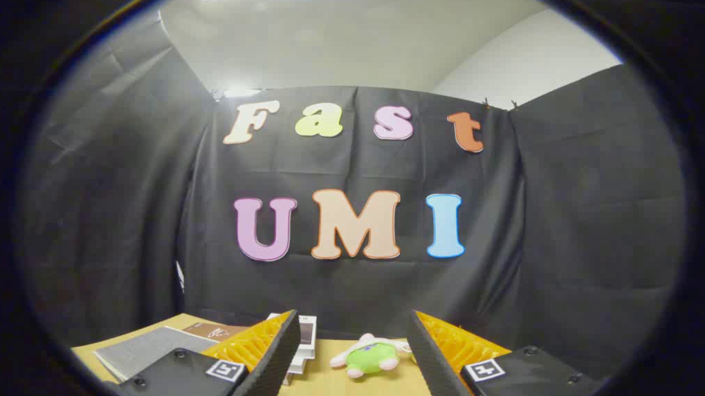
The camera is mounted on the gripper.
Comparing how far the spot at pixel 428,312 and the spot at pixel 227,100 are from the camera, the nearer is the spot at pixel 428,312.
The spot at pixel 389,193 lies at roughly 974 mm from the camera.
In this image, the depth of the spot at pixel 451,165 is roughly 1019 mm.
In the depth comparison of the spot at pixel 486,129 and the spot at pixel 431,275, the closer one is the spot at pixel 431,275.
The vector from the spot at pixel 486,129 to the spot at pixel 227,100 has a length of 1566 mm.
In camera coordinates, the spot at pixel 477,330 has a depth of 742 mm.
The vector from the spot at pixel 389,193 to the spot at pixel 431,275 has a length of 442 mm.
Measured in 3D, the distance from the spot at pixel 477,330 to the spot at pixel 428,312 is 289 mm.
